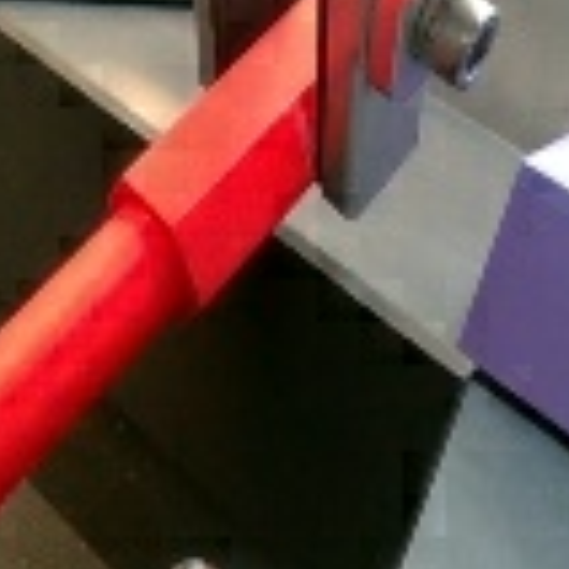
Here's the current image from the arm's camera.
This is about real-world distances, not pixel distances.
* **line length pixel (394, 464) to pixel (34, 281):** 8 cm.
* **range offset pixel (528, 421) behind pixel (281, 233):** 11 cm.
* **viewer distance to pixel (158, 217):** 13 cm.
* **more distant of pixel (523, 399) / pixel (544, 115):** Pixel (544, 115).
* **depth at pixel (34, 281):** 18 cm.
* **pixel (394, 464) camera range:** 14 cm.
